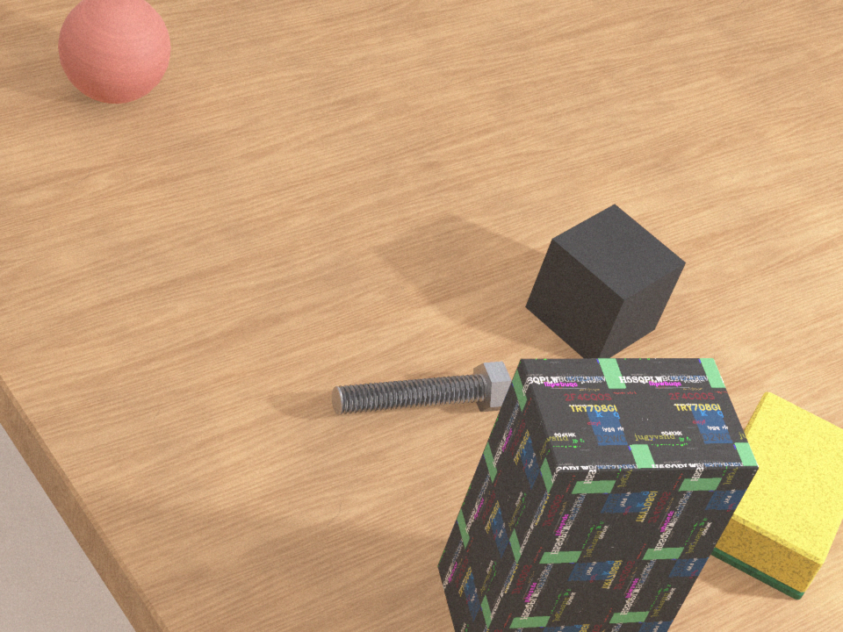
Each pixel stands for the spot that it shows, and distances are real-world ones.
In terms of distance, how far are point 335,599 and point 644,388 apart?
0.20 meters

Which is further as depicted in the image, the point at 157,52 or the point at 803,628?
the point at 157,52

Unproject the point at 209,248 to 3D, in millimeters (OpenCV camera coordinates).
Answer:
(-122, -38, 1105)

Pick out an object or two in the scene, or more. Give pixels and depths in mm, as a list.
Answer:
- sponge (787,498): 1026 mm
- box (596,497): 851 mm

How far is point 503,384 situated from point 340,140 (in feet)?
0.75

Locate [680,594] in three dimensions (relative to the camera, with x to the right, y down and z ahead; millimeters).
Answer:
(124, 134, 926)

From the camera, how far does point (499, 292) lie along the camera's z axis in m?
1.14

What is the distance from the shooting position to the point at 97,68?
44.40 inches

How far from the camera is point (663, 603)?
0.93 metres

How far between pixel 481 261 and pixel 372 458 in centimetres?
17.9

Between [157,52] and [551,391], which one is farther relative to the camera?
[157,52]

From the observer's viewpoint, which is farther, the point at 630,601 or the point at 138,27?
the point at 138,27

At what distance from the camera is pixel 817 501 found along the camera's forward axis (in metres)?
1.03

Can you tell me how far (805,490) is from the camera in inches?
40.68

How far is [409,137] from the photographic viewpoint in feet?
3.99

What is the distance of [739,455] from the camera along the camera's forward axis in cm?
86.3

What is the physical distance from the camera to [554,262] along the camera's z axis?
1100mm

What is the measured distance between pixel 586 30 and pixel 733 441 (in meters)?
0.54
